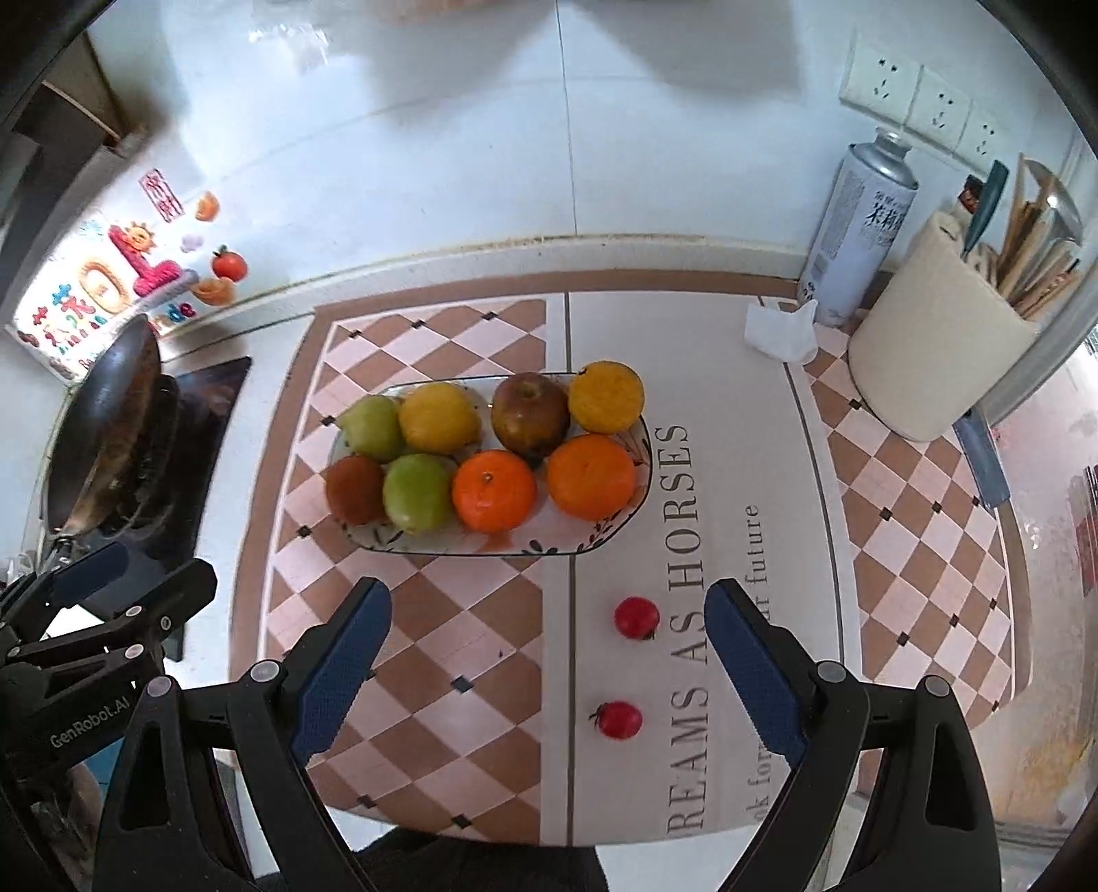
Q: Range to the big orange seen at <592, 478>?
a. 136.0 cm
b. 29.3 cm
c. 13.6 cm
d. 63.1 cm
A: b.
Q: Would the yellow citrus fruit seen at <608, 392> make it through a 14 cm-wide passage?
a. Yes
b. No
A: a.
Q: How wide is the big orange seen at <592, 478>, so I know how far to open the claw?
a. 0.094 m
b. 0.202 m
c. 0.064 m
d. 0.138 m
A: c.
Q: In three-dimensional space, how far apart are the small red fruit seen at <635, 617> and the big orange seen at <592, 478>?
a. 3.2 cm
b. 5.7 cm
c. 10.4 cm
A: c.
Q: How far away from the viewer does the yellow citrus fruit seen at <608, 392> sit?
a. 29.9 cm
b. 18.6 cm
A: a.
